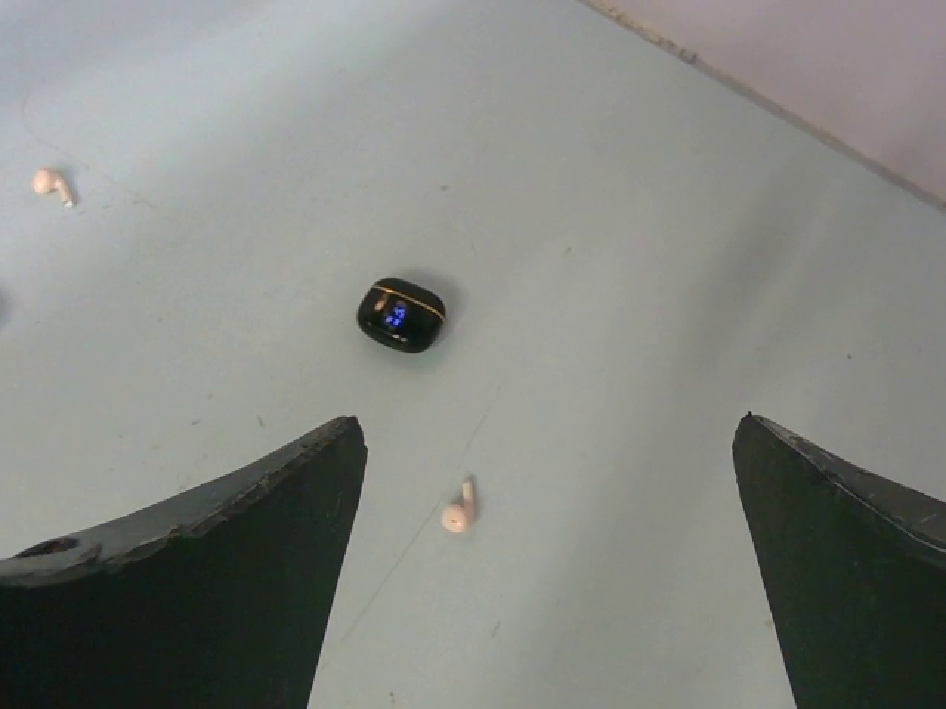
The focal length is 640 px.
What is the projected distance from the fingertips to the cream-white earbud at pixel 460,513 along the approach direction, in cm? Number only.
8.3
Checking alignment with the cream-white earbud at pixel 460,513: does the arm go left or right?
left
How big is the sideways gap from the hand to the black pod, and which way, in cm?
left by 9.3
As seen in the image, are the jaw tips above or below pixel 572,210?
below
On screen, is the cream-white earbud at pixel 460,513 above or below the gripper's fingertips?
below
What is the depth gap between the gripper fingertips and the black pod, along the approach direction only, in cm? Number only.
19.8
